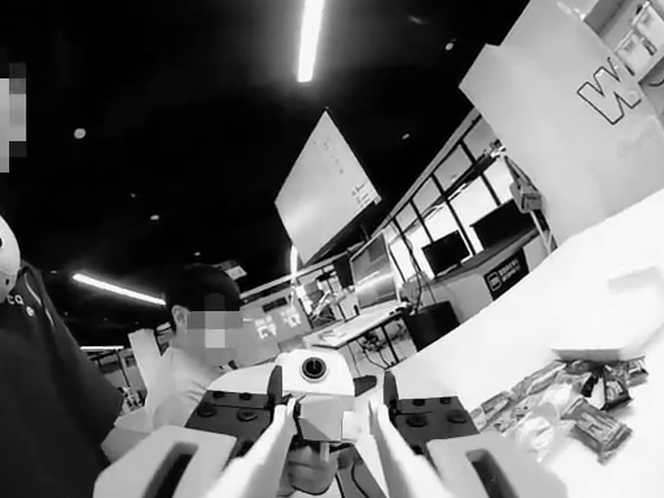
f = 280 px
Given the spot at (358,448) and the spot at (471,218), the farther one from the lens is the spot at (471,218).
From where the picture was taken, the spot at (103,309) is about 375 cm away.
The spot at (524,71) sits 179 cm from the camera.
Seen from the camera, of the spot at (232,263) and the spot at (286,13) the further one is the spot at (232,263).
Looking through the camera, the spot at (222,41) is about 139 cm away.
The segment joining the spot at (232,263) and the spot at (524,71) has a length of 528 cm.
